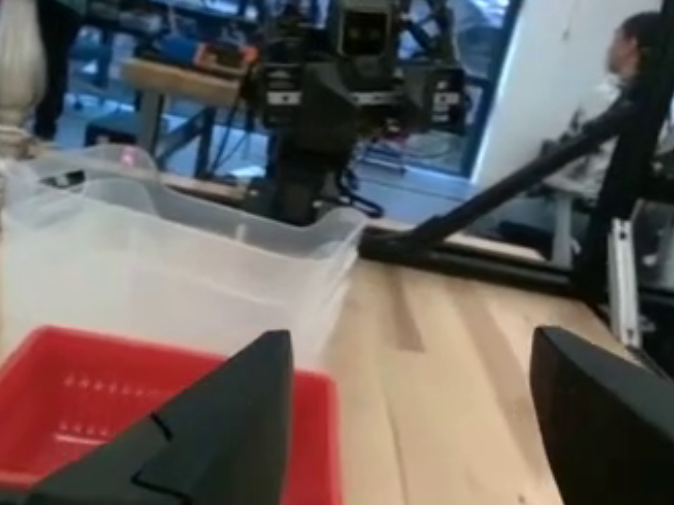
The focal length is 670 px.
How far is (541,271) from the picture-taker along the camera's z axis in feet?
2.67

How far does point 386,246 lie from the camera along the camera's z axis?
0.77 metres

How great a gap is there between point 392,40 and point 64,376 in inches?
15.47

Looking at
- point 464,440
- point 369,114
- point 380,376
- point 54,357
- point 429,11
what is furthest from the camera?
point 429,11

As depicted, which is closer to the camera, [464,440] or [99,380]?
[99,380]

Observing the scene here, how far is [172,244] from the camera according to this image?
1.158 ft

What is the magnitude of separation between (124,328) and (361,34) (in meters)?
0.34

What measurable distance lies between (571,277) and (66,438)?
2.062 ft

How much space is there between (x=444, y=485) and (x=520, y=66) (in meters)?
4.49

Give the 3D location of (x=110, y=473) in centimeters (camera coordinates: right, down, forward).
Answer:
(-2.1, 2.1, 6.3)

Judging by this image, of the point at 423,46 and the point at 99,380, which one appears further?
the point at 423,46

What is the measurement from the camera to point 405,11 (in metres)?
0.60

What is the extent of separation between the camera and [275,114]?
0.58 metres

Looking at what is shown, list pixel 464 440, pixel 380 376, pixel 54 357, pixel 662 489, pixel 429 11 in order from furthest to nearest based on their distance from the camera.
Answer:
1. pixel 429 11
2. pixel 380 376
3. pixel 464 440
4. pixel 54 357
5. pixel 662 489

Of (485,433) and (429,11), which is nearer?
(485,433)

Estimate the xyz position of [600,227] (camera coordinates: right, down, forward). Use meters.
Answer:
(0.314, -0.030, 0.787)

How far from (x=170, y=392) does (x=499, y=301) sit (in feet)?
1.54

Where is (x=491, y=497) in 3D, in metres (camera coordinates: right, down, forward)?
(0.094, 0.148, 0.403)

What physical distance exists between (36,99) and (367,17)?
0.33 metres

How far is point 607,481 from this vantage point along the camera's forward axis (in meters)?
0.08

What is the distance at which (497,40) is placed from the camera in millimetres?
4504

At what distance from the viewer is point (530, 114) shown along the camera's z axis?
4.57 meters

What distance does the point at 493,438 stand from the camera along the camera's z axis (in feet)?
1.53
